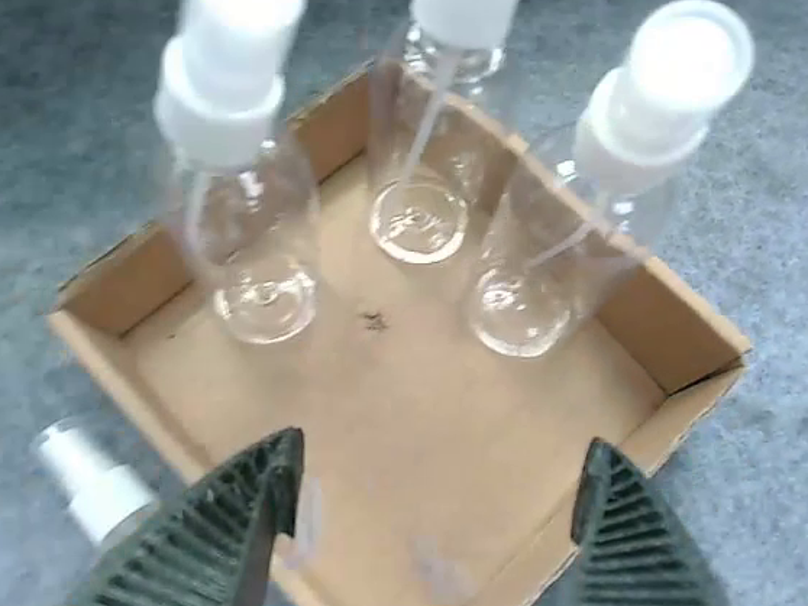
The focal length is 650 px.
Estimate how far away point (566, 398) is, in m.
0.23
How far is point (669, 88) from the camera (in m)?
0.11
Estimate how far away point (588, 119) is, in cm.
13.2
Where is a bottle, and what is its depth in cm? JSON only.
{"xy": [587, 200], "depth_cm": 15.0}
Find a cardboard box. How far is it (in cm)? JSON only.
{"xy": [446, 446], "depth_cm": 22.8}
